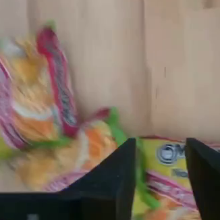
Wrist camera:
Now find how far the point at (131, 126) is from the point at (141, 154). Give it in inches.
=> I get 1.5 in.
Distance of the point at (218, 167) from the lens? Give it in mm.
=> Somewhere near 70 mm.
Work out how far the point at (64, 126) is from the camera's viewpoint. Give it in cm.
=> 24.5 cm or so.
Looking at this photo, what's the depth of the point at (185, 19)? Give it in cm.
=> The camera is 24.4 cm from the point at (185, 19).
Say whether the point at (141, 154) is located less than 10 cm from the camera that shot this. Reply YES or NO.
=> NO
